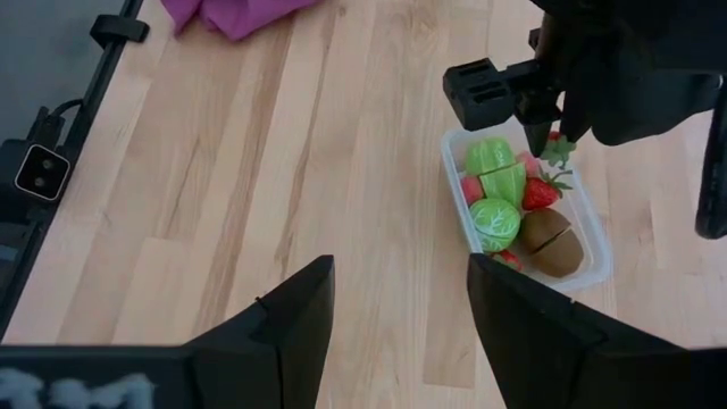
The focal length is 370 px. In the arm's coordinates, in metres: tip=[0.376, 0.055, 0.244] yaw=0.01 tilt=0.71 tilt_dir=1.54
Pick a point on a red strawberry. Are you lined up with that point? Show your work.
Red strawberry: pixel (473, 191)
Going straight down, the gripper lands at: (365, 317)
Error right in the image ≈ 0.103 m
Error up in the image ≈ 0.116 m
Image right, in the arm's axes = (cos(yaw), sin(yaw)) = (cos(0.01), sin(0.01)) = (1.000, 0.010)
Image up, in the arm's axes = (-sin(yaw), cos(yaw)) = (-0.010, 1.000)
Move = error right × image right + error up × image up = 0.103 × (1.000, 0.010) + 0.116 × (-0.010, 1.000) = (0.102, 0.117) m
Target = tip + move = (0.376, 0.055) + (0.102, 0.117) = (0.478, 0.172) m
Length of the move = √(0.102² + 0.117²) = 0.155 m
Lined up (within 0.02 m)? 0.155 ≥ 0.02, so no
